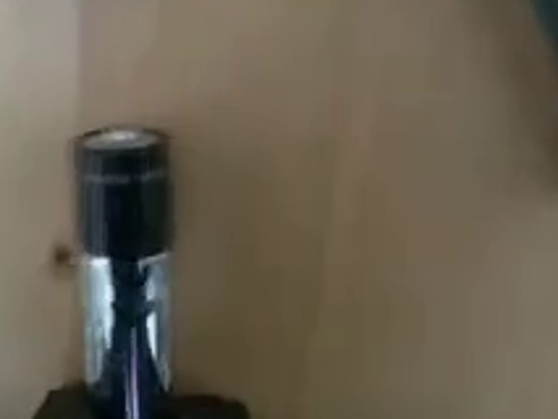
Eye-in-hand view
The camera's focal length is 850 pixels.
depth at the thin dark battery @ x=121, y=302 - 9 centimetres
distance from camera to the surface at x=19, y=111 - 8 centimetres
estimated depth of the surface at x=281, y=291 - 9 centimetres
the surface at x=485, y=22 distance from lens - 8 centimetres
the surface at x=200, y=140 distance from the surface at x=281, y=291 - 2 centimetres
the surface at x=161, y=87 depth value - 8 centimetres
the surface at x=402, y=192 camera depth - 9 centimetres
